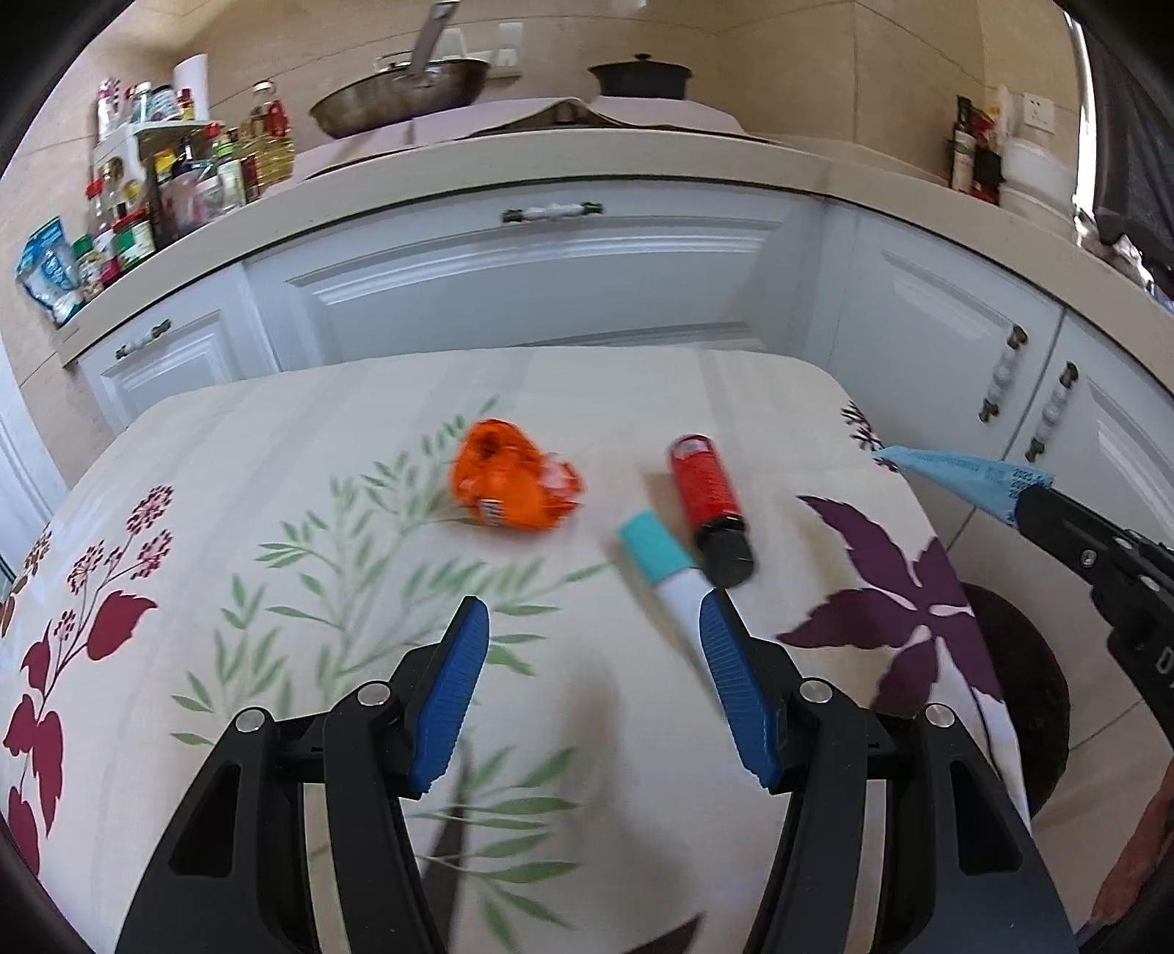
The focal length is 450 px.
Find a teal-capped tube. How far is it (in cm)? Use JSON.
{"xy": [665, 569], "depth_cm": 16.4}
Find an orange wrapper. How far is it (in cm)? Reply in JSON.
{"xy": [514, 484], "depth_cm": 17.5}
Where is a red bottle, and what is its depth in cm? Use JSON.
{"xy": [709, 499], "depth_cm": 17.7}
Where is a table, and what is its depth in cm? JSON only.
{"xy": [309, 411], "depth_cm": 28.4}
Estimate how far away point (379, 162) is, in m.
0.346
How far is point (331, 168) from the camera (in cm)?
36.9
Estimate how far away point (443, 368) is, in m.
0.314
